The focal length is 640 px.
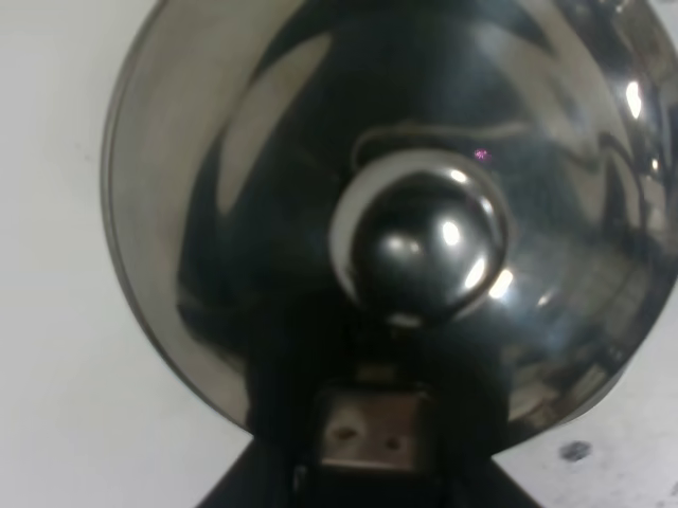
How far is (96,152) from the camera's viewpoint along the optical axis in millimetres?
286

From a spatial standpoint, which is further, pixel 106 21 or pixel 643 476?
pixel 106 21

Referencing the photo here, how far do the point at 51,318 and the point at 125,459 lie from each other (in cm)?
7.3

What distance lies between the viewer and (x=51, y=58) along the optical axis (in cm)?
29.1

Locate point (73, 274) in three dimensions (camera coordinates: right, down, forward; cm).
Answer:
(-11.9, 1.1, 29.2)

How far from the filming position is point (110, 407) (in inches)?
11.45

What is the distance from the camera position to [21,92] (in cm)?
29.7

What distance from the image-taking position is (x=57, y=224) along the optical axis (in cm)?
29.3

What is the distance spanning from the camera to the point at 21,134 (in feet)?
0.975

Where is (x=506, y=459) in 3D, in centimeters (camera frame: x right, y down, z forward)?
(6.3, 7.8, 24.2)

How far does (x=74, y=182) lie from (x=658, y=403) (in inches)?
9.92

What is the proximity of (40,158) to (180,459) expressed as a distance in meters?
0.149

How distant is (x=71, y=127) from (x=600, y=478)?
0.849ft

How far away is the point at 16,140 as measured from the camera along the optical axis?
0.978ft

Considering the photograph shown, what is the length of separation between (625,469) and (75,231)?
0.243 m

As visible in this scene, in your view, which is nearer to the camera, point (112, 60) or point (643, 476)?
point (643, 476)

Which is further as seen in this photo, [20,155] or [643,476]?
[20,155]

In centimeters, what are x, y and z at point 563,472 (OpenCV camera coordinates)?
(8.2, 8.1, 23.6)

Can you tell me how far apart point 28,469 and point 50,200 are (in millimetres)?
128

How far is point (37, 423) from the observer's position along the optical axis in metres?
0.303

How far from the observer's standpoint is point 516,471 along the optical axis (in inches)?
9.51
